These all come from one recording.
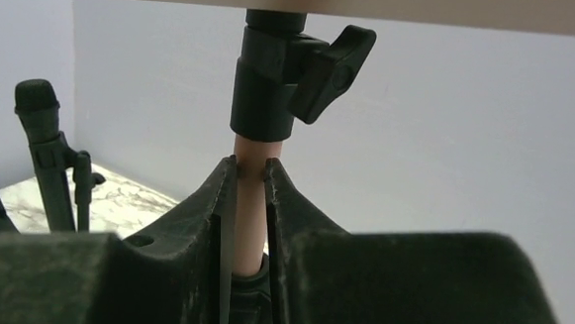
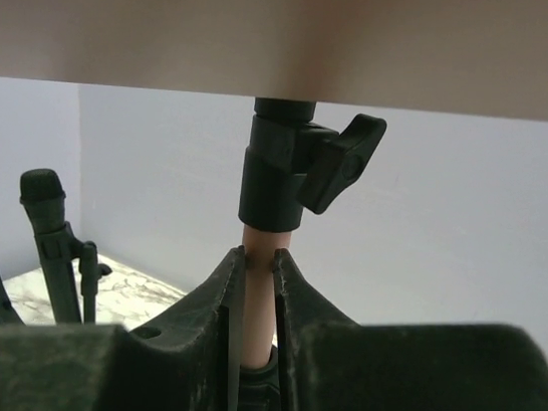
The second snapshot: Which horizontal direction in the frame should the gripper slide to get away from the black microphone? right
